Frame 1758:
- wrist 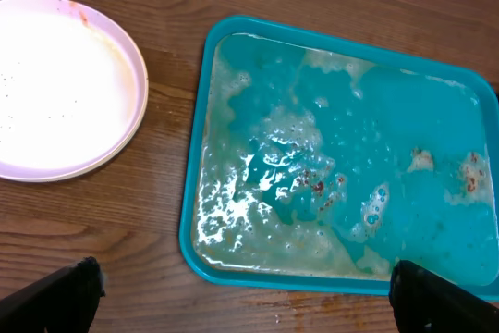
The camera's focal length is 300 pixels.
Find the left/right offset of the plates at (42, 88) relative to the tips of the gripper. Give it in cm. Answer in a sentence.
The off-center distance of the plates at (42, 88) from the gripper centerline is 20.5 centimeters to the left.
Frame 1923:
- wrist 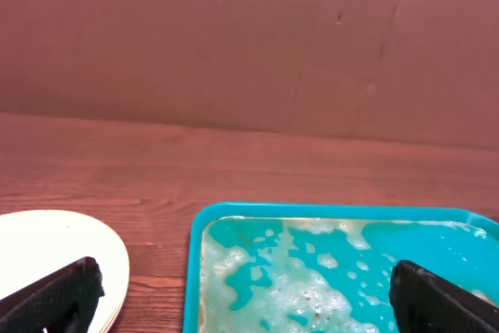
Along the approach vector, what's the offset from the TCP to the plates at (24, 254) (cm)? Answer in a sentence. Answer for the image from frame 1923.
Measured along the approach axis, the fingertips are short of the plates at (24, 254) by 14.9 centimeters.
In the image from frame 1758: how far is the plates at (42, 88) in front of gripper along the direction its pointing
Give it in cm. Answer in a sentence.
For the fingertips to be even with the plates at (42, 88), the arm must advance 23.2 centimeters.
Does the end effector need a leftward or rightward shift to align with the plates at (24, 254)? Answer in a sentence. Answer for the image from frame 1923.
In the photo, the plates at (24, 254) are found to the left of the gripper.
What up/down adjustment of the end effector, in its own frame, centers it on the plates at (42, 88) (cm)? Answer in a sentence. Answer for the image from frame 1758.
In the tool frame, the up-or-down offset from the tool line to the plates at (42, 88) is 1.2 centimeters up.
